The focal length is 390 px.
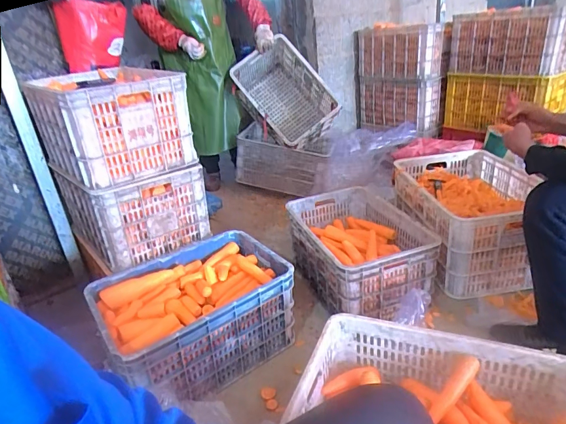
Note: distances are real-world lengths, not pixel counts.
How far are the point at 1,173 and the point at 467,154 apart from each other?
197.6 cm

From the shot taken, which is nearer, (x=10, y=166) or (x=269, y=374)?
(x=269, y=374)

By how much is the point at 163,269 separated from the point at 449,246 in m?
0.925

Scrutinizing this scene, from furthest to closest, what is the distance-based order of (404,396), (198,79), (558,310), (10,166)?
(198,79)
(10,166)
(558,310)
(404,396)

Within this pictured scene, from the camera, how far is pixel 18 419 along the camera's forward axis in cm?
22.2

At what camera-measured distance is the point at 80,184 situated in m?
1.170

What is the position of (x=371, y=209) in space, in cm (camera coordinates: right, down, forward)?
(35.7, -1.2, 157.5)

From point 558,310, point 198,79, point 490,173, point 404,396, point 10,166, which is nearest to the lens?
point 404,396

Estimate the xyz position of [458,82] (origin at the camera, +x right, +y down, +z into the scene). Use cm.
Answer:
(96.2, -71.4, 214.8)

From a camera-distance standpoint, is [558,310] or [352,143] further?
[352,143]

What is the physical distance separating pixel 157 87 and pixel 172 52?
1.278 metres

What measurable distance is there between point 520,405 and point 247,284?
737 mm

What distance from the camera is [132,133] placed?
3.728 ft

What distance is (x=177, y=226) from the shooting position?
1280 millimetres

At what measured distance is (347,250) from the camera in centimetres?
142.4

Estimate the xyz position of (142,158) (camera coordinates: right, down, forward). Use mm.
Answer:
(-421, -162, 1171)

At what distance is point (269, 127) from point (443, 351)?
151.3cm

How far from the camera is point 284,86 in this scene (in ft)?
7.903

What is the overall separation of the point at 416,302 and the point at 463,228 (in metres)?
0.314

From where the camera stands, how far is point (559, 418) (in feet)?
2.692

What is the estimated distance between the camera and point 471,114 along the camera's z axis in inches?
85.76

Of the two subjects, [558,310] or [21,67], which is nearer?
[558,310]

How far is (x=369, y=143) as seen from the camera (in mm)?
2260
